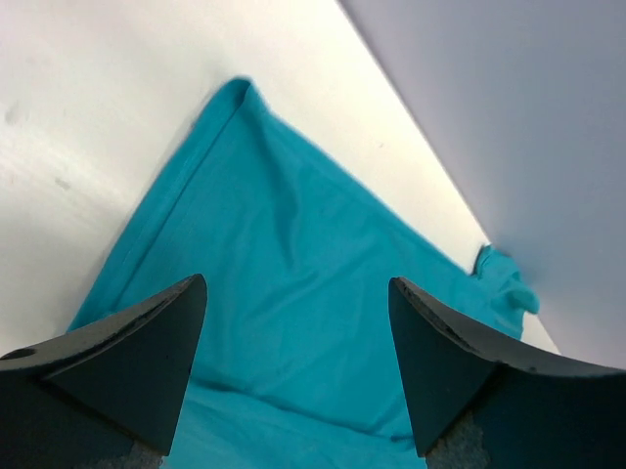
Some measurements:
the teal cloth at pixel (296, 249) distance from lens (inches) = 12
